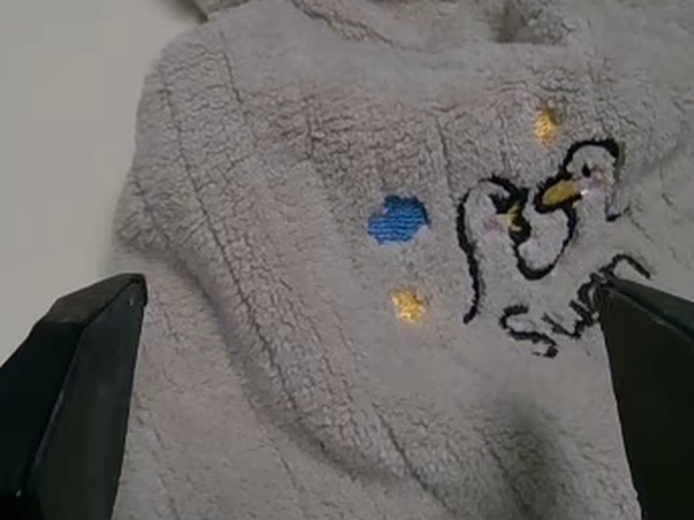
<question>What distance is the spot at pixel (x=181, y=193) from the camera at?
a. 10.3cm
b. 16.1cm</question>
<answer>b</answer>
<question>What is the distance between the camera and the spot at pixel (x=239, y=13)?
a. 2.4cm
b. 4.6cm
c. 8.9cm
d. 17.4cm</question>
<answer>d</answer>
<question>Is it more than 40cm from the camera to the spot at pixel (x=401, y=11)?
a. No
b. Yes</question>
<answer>a</answer>
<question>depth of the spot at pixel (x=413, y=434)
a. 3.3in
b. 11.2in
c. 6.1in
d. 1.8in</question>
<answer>c</answer>
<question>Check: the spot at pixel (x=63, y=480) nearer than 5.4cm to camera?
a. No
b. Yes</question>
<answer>a</answer>
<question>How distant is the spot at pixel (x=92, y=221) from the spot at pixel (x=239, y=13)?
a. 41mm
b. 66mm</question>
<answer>b</answer>
